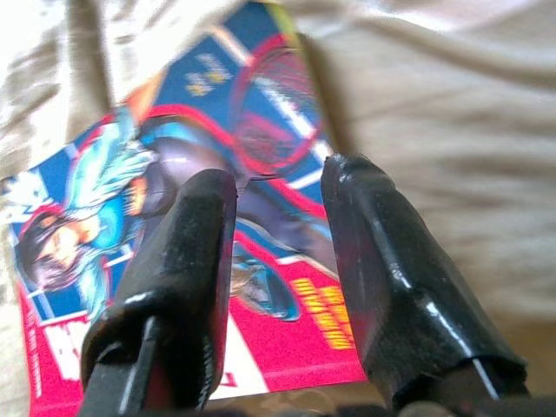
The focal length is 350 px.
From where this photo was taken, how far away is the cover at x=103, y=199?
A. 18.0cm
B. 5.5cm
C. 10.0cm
A. 18.0cm
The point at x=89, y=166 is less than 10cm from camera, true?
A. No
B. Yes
A. No
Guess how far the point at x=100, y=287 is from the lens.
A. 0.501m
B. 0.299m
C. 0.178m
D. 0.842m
C. 0.178m
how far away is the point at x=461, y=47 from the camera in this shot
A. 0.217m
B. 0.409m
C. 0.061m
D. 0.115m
D. 0.115m
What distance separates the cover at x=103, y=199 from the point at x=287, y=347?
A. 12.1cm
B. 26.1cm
A. 12.1cm
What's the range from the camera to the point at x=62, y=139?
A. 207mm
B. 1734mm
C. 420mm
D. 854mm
A. 207mm
